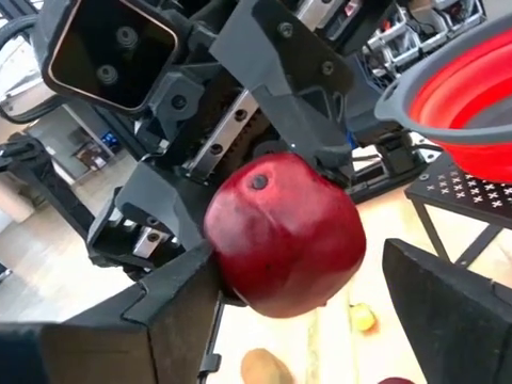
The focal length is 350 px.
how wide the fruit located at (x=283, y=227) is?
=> 4.5 centimetres
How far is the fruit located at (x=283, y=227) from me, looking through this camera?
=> 9.0 centimetres
